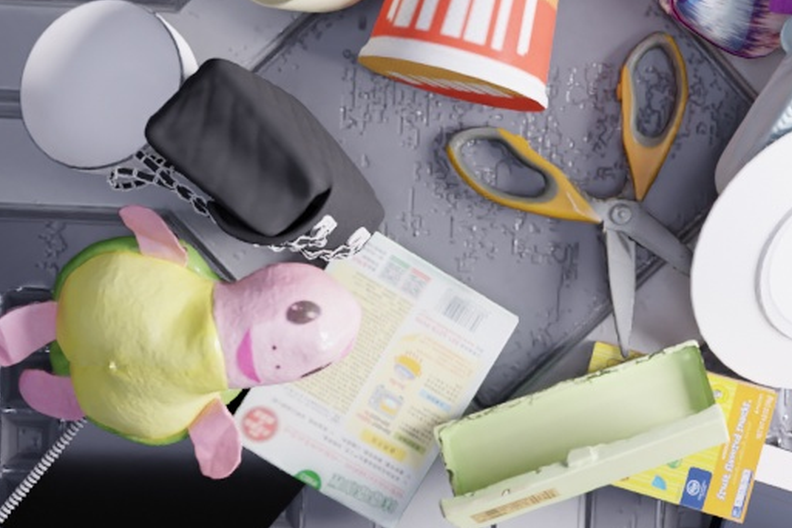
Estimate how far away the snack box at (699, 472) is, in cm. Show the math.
Edges: (587, 369), (771, 423)
Physical size ≈ 13.1 cm
Size in pixels = √((771 − 587)² + (423 − 369)²) = 192 px
Focal length ≈ 1420 px
Distance = focal length × physical size / size in pixels = 1420 × 13.1 / 192 = 96.9 cm
